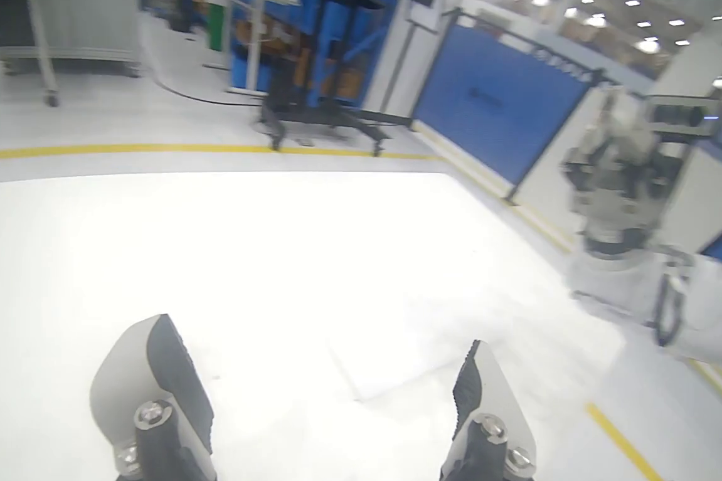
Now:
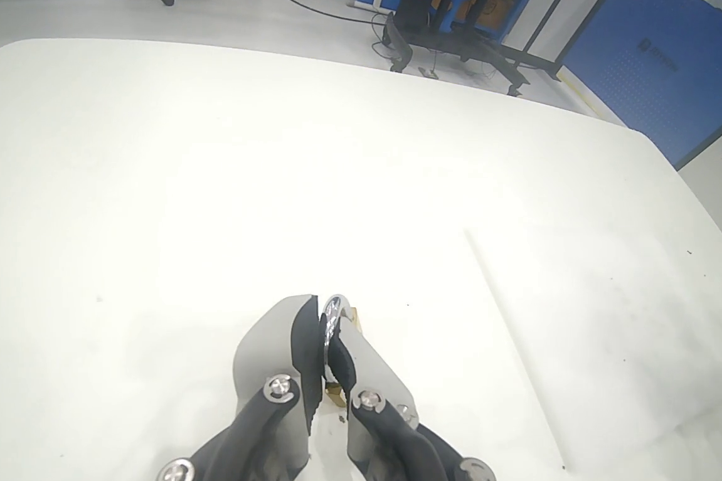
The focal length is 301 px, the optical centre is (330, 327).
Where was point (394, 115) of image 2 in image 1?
[233, 202]
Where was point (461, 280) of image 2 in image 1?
[282, 303]
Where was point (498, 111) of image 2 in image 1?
[315, 185]
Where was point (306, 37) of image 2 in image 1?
[191, 123]
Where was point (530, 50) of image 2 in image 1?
[386, 111]
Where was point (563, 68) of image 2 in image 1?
[417, 121]
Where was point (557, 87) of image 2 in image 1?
[415, 138]
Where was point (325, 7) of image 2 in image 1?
[206, 95]
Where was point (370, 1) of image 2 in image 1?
[244, 86]
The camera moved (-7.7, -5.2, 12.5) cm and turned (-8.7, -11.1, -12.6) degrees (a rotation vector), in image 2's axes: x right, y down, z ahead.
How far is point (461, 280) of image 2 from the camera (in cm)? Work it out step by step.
Same point in image 1: (282, 303)
Lens distortion: small
With the camera's turn undone = (282, 303) rotated by (8.7, 11.1, 12.6) degrees = (351, 253)
Disparity in x = 351 − 461 = -110 px
Pixels from centre = 351 − 330 = 21 px
Depth = (focal length × move right − pixels from centre × move ahead) ÷ disparity = (301 × (-7.7) − 21 × 12.5) ÷ (-110) = (-2317.7 − 262.5) ÷ (-110) = -2580.2 ÷ (-110) = 23.5 cm
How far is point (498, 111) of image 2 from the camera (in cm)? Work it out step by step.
Same point in image 1: (315, 185)
Lens distortion: too large to triangulate
Estimated depth ≈ 37.4 cm
